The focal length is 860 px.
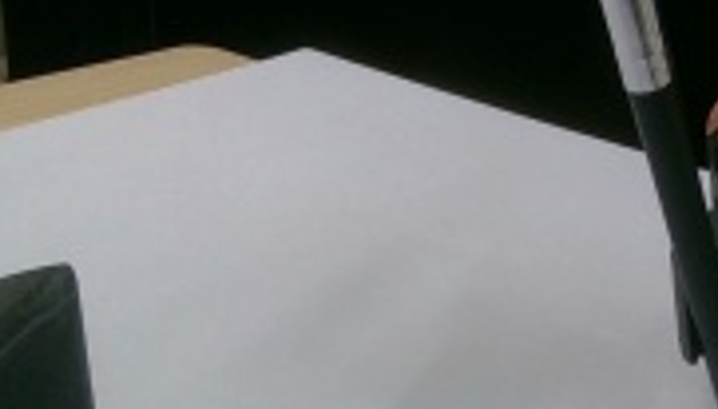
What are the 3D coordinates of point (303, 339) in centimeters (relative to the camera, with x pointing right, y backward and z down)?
(-1.9, -31.3, 4.9)

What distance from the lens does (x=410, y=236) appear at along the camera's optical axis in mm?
400

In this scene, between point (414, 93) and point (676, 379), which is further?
point (414, 93)

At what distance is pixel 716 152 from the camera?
0.704 ft

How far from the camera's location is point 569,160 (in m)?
0.521

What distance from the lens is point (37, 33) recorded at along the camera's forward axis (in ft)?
4.665

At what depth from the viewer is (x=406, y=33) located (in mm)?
1388

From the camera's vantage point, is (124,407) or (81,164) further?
(81,164)

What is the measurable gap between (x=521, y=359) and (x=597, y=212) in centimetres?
16.2

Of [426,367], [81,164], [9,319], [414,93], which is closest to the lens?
[9,319]

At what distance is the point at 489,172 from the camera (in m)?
0.486

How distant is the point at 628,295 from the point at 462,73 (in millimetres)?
1007

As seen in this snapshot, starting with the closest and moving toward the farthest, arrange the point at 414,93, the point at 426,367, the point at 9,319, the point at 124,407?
the point at 9,319
the point at 124,407
the point at 426,367
the point at 414,93

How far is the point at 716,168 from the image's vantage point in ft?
0.706

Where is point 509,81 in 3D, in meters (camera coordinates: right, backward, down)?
(0.233, -1.310, -0.187)

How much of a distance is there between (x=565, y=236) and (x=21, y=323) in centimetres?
36.9

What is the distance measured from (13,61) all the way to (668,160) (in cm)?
142.9

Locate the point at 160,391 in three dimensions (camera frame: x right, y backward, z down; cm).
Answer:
(-6.2, -27.7, 6.0)

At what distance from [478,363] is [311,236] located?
0.108m

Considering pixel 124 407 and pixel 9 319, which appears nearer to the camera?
pixel 9 319

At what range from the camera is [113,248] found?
354 mm

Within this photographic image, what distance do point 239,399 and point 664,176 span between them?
17.7 centimetres

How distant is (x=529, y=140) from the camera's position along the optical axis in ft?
1.794
